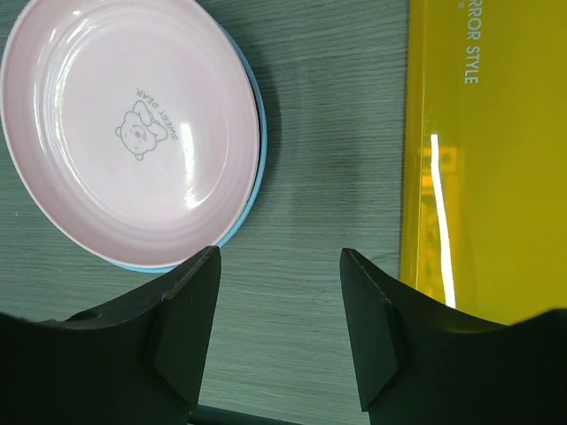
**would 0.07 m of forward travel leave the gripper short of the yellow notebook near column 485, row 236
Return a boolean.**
False

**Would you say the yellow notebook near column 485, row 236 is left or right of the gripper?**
The yellow notebook near column 485, row 236? right.

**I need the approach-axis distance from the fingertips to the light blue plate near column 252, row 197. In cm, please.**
Roughly 7.0 cm.

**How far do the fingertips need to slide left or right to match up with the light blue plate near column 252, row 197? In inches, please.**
Roughly 0.7 in to the left for the light blue plate near column 252, row 197.

